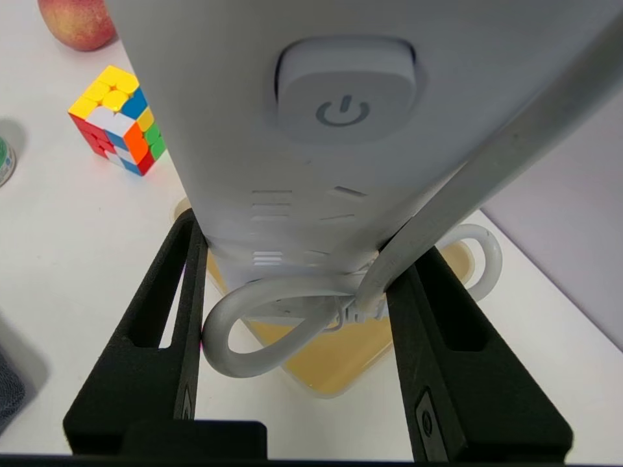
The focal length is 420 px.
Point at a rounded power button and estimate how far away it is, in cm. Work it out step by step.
Location: (344, 88)
Opposite edges: (276, 91), (416, 91)
Size in the image = 416 - 276 = 140 px
Actual size ~ 1.9 cm
Distance from the camera = focal length * actual size / size in the image = 420 * 1.9 / 140 = 5.7 cm
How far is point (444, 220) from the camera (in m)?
0.084
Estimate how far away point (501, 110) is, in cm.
6.2
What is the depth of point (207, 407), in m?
0.283
